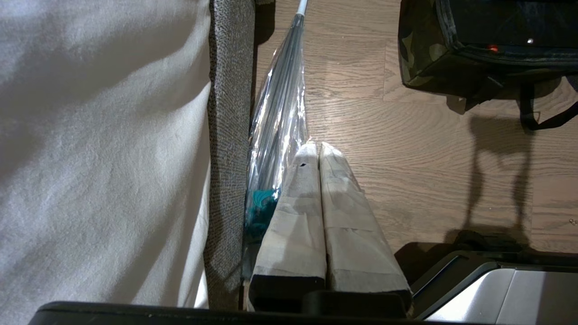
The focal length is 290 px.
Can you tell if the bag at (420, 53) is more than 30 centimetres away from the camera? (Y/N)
Y.
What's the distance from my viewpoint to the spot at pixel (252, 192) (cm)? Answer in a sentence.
Its depth is about 53.1 centimetres.
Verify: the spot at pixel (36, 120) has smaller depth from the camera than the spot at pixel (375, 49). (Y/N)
Y.
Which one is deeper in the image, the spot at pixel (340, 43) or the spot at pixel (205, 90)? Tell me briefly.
Farther: the spot at pixel (340, 43)
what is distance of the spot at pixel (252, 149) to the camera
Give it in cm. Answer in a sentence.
I'd estimate 55.1 centimetres.
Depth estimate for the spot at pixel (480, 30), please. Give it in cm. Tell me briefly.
Around 45.4 centimetres.
